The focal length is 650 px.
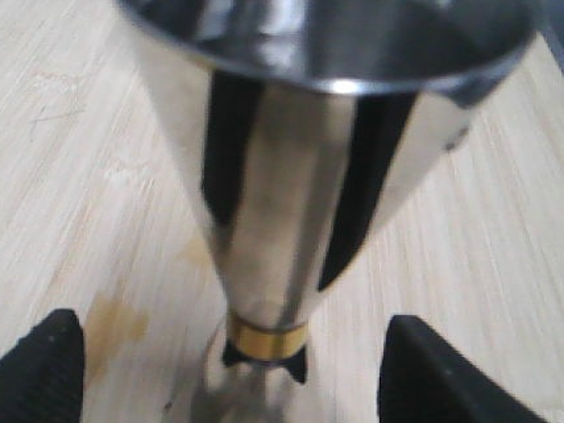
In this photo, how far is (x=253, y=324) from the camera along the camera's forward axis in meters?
0.10

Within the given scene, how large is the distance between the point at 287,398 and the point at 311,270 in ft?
0.18

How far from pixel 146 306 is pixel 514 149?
5.96 inches

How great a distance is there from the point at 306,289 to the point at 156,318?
9.0cm

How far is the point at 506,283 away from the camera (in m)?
0.20

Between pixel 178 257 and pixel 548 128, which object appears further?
pixel 548 128

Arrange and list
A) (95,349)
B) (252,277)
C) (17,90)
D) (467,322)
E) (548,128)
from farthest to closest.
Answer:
(548,128)
(17,90)
(467,322)
(95,349)
(252,277)

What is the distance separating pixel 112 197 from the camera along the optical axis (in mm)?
204

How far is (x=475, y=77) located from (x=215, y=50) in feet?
0.14

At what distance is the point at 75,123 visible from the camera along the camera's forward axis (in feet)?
0.75

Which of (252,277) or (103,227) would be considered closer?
(252,277)

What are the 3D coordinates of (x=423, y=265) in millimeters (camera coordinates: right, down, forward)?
(42, 16, 200)

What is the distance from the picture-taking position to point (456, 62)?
0.09 m

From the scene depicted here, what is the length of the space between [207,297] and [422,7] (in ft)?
0.36

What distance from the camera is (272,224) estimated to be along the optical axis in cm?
7.8

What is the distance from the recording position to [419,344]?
0.10 meters

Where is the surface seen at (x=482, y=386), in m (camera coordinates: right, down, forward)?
(0.028, 0.024, 0.094)

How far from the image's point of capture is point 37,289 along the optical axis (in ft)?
0.57

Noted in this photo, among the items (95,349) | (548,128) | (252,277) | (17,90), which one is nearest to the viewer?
(252,277)

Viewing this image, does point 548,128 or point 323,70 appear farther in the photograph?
point 548,128

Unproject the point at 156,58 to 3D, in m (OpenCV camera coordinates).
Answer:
(-0.012, -0.015, 0.063)

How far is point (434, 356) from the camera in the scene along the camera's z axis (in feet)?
0.33

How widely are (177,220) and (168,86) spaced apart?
5.38 inches
